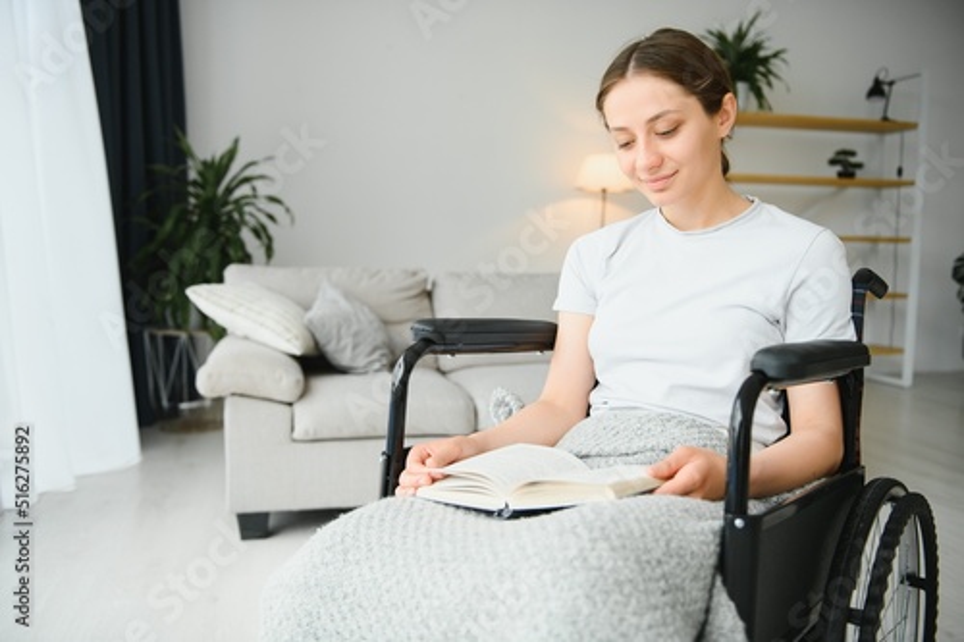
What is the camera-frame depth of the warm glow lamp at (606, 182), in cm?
420.7
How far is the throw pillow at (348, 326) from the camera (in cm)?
259.0
